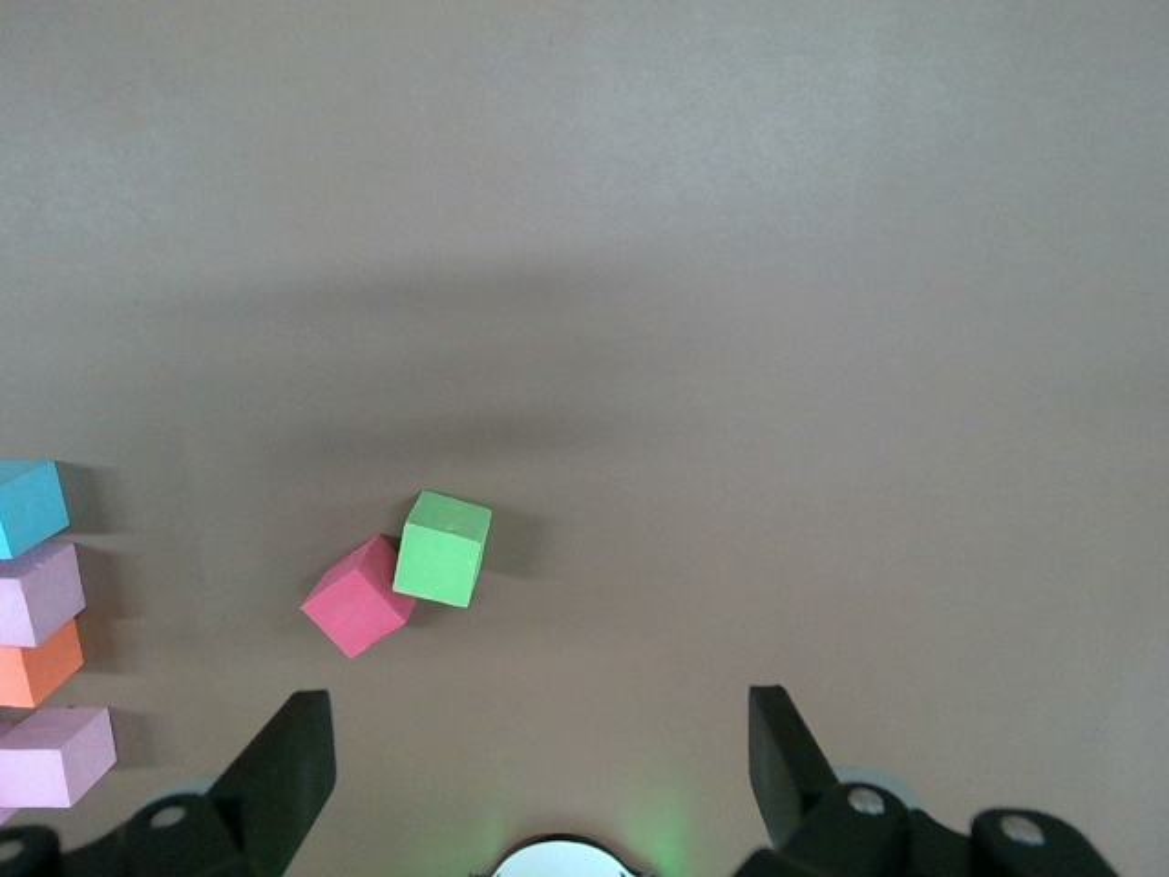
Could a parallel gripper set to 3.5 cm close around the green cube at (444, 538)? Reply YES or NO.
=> NO
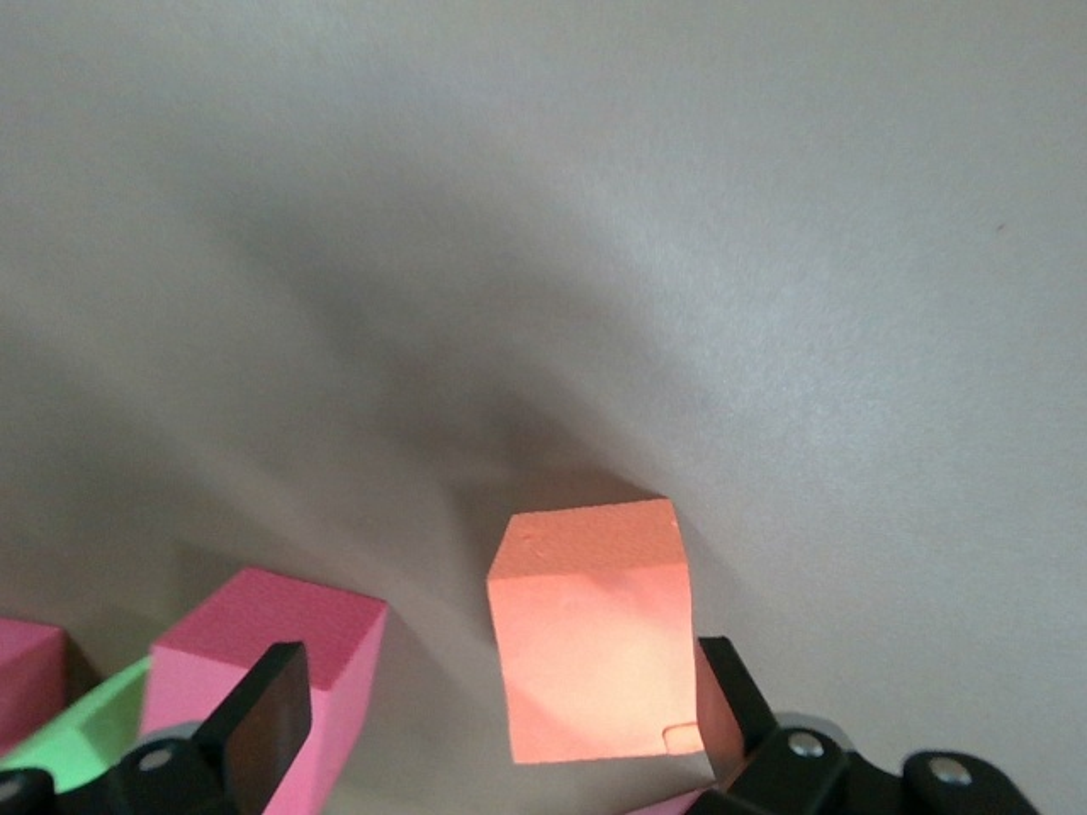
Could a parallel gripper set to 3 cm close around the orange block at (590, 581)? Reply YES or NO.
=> NO
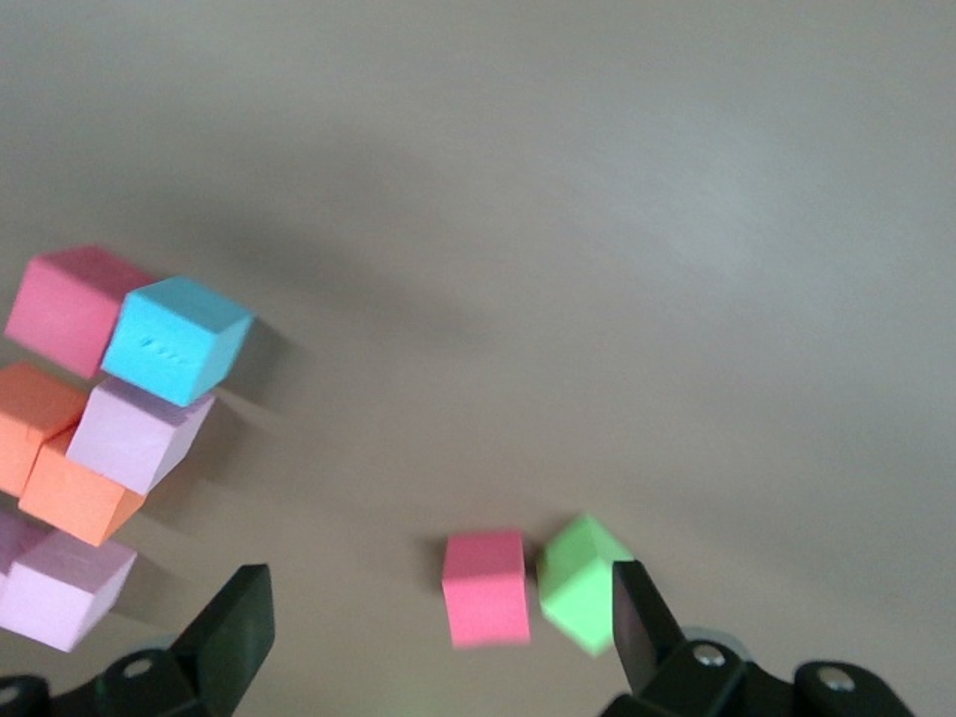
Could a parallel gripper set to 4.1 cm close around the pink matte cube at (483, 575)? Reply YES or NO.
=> NO
